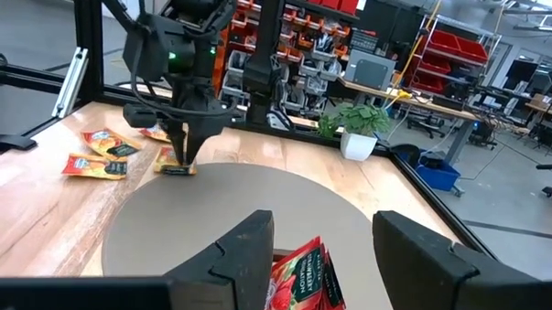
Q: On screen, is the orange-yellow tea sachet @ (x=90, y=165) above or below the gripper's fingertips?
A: above
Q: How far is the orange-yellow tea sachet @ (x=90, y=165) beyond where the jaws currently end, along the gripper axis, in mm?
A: approx. 301 millimetres
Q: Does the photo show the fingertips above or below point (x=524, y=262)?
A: above
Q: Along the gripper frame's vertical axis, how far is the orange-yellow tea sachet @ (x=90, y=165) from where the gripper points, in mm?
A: down by 94 millimetres
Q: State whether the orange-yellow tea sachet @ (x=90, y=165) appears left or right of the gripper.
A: left
